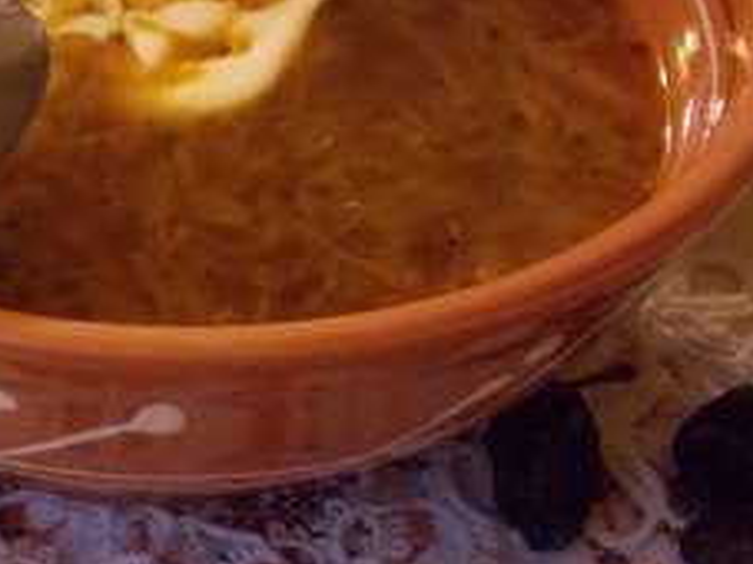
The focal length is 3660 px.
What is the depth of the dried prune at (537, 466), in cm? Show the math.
Endpoints: (547, 384), (547, 551)
Physical size ≈ 2.6 cm
Size in pixels = 551 − 384 = 167 px
Distance from the camera = focal length × physical size / size in pixels = 3660 × 2.6 / 167 = 57.0 cm
